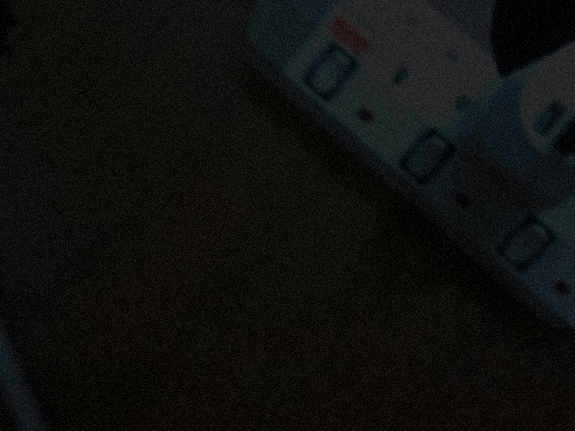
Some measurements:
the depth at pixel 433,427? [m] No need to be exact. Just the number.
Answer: 0.22
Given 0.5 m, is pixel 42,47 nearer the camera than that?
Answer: Yes
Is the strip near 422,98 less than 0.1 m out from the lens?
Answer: No
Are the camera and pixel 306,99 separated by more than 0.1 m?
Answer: Yes
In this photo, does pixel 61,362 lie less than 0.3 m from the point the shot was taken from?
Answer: Yes
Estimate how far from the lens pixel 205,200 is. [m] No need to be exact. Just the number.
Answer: 0.22
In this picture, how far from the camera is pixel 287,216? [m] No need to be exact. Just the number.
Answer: 0.23
